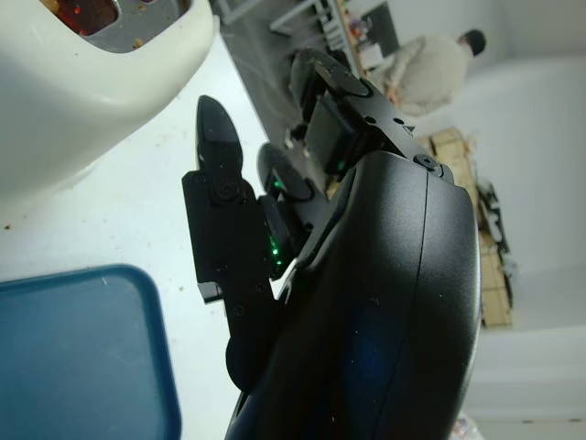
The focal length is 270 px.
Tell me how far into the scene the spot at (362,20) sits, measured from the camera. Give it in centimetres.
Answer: 259.2 centimetres
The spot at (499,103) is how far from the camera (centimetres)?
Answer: 265.6 centimetres
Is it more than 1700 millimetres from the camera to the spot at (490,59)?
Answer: yes
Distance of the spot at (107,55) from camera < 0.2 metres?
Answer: yes
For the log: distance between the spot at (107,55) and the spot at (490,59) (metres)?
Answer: 3.622 metres
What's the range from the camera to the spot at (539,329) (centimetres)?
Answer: 261.7 centimetres
